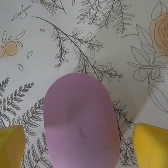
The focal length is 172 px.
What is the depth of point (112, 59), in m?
0.123
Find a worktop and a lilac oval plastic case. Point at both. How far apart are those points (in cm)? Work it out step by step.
Worktop: pixel (67, 15), depth ≈ 13.8 cm
Lilac oval plastic case: pixel (80, 125), depth ≈ 8.9 cm
Gap across the image ≈ 7.3 cm
Depth gap = 13.8 − 8.9 = 4.9 cm
Straight-line distance = √(gap across the image² + depth gap²) = √(7.3² + 4.9²) = 8.8 cm
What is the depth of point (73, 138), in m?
0.088
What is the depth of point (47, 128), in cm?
9.5
